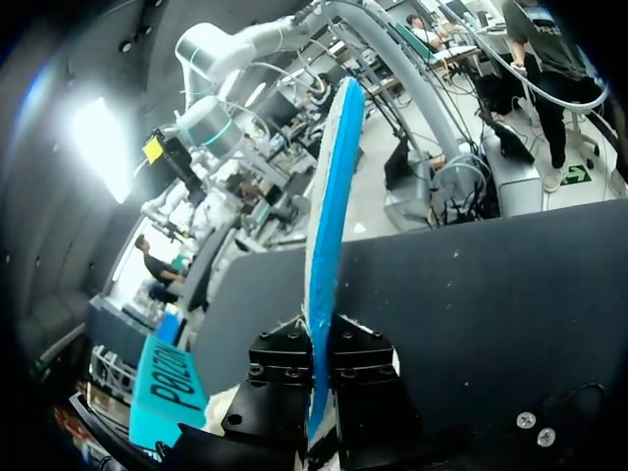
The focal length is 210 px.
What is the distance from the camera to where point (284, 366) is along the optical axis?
70 mm

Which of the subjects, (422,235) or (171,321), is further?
(171,321)

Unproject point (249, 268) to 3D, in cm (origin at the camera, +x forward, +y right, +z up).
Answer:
(51.3, -18.1, -7.1)

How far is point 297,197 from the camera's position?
1.949m

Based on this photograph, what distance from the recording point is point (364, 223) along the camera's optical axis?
1.501 m

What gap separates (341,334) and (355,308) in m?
0.132

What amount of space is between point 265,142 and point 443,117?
238.9cm

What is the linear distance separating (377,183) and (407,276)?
5.382 ft

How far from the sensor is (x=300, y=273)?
32.7 centimetres

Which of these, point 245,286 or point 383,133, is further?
point 383,133

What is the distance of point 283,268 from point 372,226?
113.4 centimetres

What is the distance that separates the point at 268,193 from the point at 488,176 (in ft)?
7.047

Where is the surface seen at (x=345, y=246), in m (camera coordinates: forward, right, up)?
(0.286, 0.036, -0.008)

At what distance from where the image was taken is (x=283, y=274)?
14.46 inches

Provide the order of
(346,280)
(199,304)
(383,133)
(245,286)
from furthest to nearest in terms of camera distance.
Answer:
1. (383,133)
2. (199,304)
3. (245,286)
4. (346,280)

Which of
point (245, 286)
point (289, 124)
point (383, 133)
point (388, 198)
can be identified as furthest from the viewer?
point (383, 133)

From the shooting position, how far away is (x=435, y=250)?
0.180 m

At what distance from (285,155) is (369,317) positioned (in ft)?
9.415

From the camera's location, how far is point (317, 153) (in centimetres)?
205.5

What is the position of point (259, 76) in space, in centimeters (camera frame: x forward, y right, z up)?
(368.4, -145.5, 399.7)

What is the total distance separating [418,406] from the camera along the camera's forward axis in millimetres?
103

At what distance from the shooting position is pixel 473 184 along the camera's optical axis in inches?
28.87

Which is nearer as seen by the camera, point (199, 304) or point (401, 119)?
point (401, 119)
